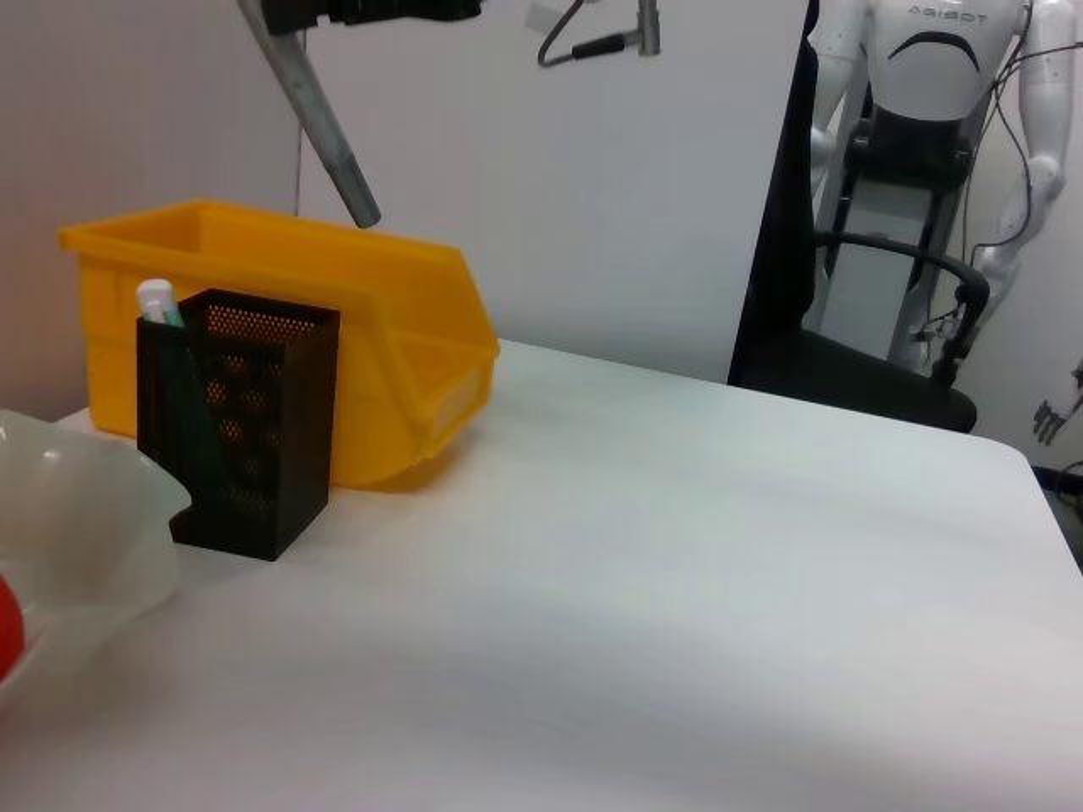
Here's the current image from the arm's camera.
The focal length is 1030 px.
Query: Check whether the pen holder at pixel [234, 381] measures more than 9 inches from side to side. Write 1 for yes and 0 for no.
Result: 0
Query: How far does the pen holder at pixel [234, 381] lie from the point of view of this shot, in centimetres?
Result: 46.5
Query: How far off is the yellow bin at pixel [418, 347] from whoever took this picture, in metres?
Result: 0.656
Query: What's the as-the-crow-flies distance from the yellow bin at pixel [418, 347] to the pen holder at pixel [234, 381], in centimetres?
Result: 20.3
